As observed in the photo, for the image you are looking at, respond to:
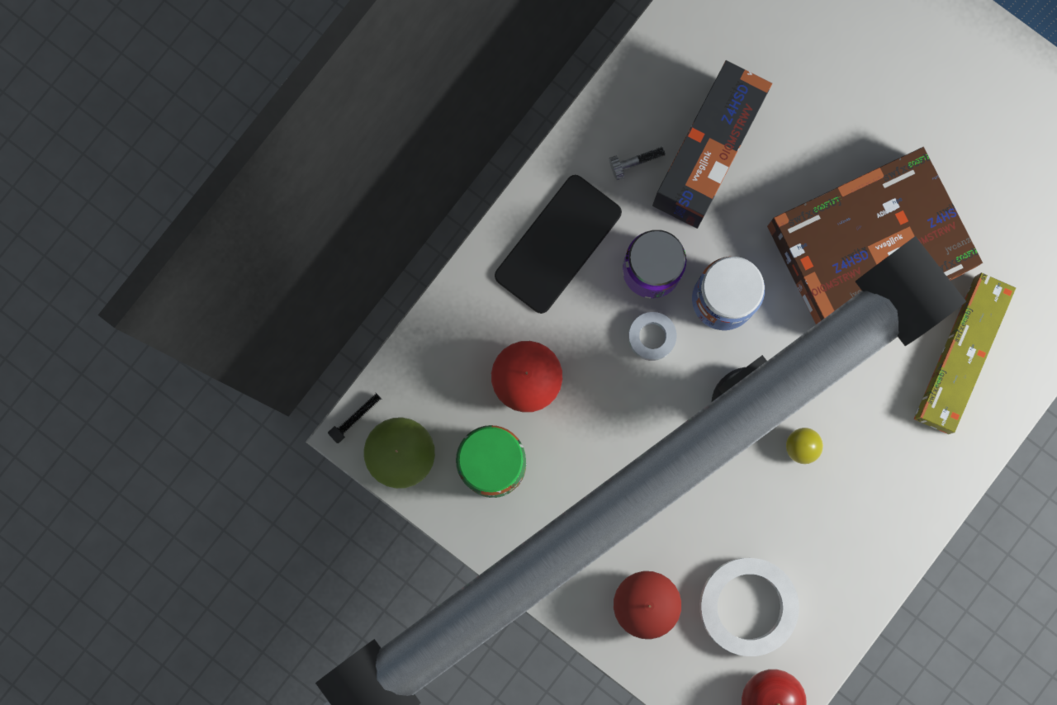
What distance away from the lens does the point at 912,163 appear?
82.19 inches

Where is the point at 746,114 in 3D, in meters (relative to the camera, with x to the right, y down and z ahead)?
(0.252, -0.274, 2.066)

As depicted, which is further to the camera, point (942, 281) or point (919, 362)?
point (919, 362)

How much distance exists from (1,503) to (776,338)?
137.6 centimetres

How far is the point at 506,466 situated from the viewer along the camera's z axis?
1.97m

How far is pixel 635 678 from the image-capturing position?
2.09 metres

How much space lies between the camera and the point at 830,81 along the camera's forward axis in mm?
2160

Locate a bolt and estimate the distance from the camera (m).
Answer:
[632, 162], 2.129 m

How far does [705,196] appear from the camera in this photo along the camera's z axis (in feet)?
6.75

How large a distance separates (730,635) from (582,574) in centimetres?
18.4

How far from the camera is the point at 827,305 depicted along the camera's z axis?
6.793 feet

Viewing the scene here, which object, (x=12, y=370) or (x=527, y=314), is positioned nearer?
(x=527, y=314)

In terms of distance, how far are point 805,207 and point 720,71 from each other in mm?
186

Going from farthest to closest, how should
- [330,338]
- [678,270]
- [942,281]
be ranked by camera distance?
[330,338] → [678,270] → [942,281]

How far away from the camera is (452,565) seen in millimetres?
2849

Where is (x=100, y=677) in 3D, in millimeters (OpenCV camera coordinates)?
(-676, 513, 2832)

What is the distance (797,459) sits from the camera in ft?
6.83

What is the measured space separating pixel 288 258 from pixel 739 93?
0.56 metres

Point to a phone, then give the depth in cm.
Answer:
[557,243], 213.1 cm
